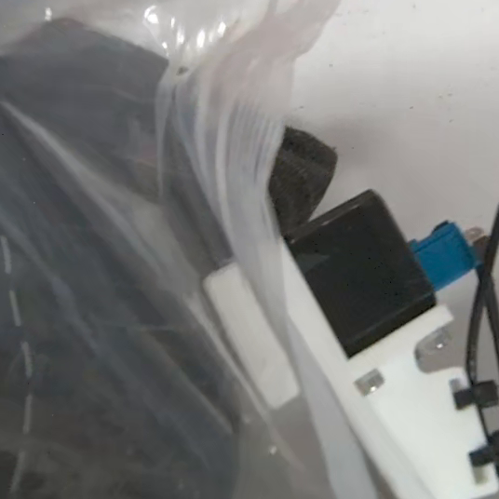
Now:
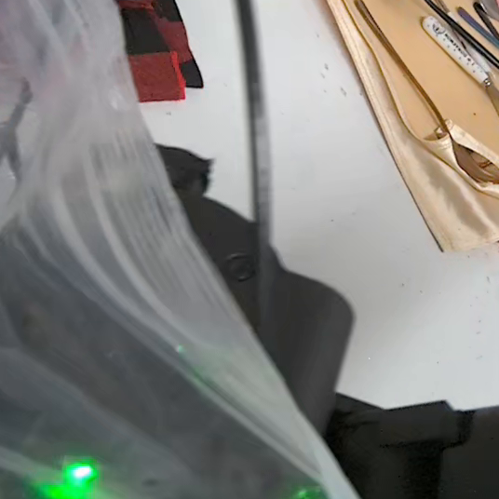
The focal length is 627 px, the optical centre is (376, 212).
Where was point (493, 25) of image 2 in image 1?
out of view
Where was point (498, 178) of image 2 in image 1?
out of view
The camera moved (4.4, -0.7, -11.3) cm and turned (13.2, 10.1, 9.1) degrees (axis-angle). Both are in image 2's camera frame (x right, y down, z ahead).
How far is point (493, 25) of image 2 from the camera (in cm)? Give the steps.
In image 1: out of view, so can't triangulate
Estimated depth: about 68.6 cm
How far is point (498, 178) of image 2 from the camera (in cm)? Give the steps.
In image 1: out of view, so can't triangulate
Estimated depth: about 51.8 cm
